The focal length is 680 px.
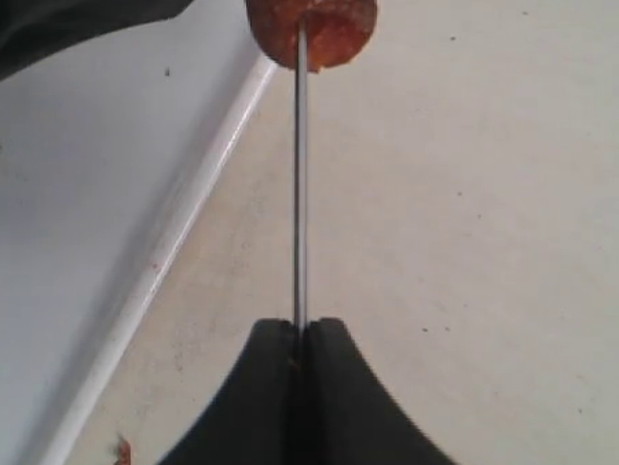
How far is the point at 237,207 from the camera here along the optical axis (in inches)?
8.54

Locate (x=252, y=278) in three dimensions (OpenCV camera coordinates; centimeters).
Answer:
(-1.8, 1.4, 21.2)

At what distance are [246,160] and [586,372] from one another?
0.376 feet

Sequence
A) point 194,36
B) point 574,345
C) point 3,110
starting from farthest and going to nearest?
point 3,110 > point 194,36 > point 574,345

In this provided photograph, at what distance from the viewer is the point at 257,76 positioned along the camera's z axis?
0.695ft

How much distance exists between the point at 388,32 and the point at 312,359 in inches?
5.27

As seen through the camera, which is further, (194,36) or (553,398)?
(194,36)

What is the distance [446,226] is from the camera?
0.192 meters

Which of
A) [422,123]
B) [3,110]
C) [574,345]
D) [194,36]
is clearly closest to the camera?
[574,345]

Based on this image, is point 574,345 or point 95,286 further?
point 95,286

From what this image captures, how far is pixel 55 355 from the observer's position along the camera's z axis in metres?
0.233

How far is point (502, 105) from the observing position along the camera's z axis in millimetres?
191

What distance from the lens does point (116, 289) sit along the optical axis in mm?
227

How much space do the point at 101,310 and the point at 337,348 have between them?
0.472ft

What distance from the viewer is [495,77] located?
193 mm

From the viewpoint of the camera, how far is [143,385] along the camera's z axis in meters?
0.221

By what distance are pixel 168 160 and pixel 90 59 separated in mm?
55

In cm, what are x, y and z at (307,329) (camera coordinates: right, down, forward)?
(0.0, 1.6, 11.1)

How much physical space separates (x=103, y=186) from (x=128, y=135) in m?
0.020

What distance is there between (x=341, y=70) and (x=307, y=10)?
0.101 m

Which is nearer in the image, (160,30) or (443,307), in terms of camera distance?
(443,307)

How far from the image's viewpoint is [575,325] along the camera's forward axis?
0.582ft

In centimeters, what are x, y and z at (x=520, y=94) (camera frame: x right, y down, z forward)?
(5.9, -3.9, 18.9)
